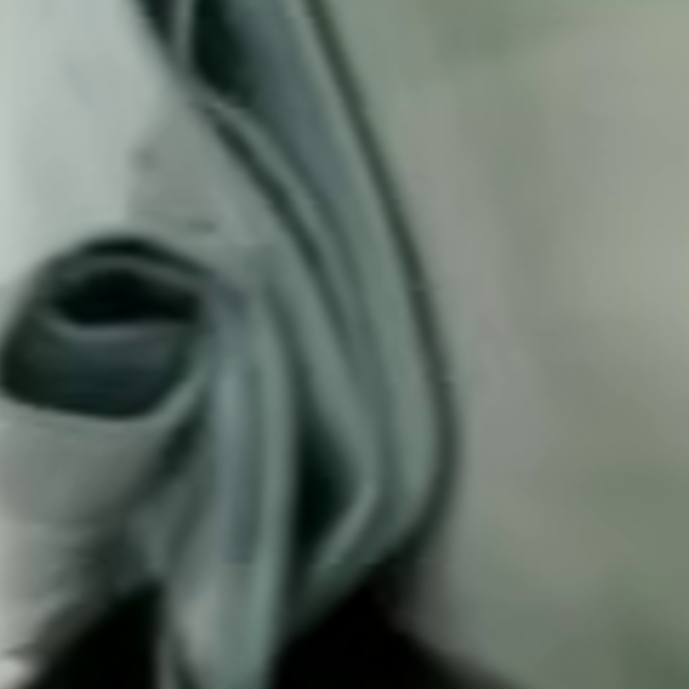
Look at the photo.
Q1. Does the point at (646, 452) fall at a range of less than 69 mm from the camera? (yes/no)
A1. No.

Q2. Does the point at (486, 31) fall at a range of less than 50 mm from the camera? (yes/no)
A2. No.

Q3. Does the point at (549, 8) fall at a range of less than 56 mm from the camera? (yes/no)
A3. No.

